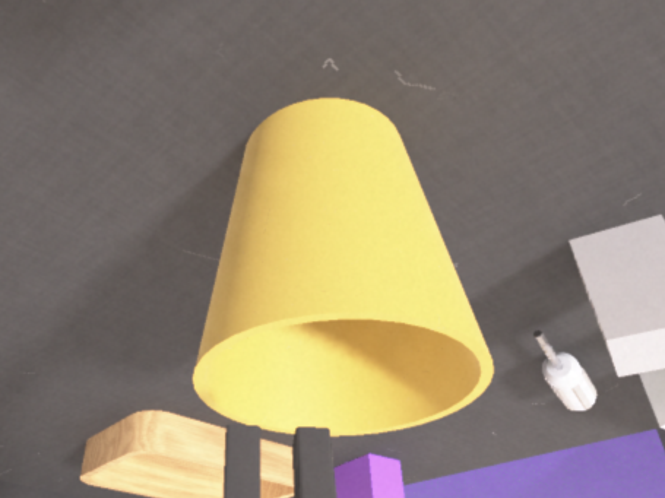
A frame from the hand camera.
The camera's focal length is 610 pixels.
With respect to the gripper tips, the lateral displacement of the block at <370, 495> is 0.09m to the right.
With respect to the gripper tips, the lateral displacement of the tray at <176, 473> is 0.07m to the left.
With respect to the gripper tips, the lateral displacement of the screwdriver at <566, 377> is 0.16m to the right.
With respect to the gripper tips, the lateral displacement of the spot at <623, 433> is 0.26m to the right.
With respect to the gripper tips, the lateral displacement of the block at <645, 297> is 0.14m to the right.
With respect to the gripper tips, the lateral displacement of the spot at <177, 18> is 0.03m to the left.
